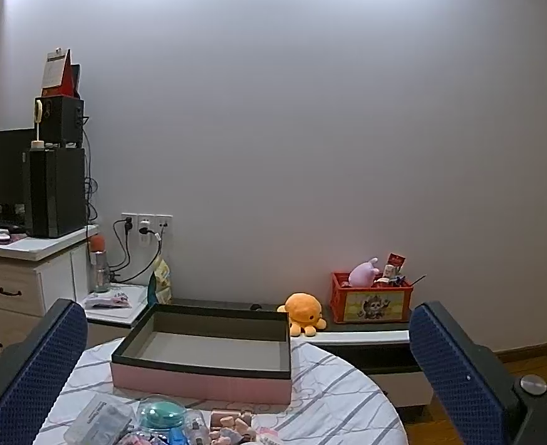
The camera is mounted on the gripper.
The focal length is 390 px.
What distance is the surface at [475, 14] from the camera at (m)? Number only.
Answer:
1.51
Find the depth of the surface at [481, 185]. Use m. Number only.
Answer:
1.64
What's the distance to the surface at [339, 208] from the camera position (m)? Number only.
Answer:
1.66
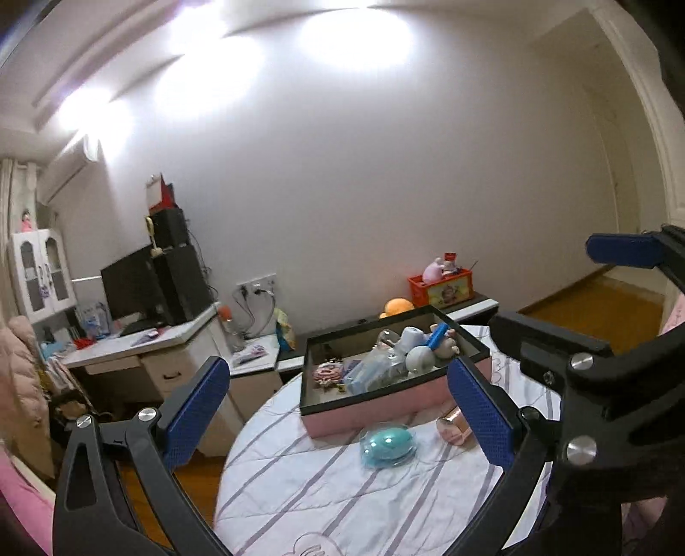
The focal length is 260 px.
What distance is the surface at [195, 202] from the camera at (m)? Number only.
Answer:
1.32
Find the depth of the surface at [290, 288]. Use m. Number only.
Answer:
1.46
What's the distance to the surface at [436, 100] from the camera position (m)? Number only.
Answer:
1.29
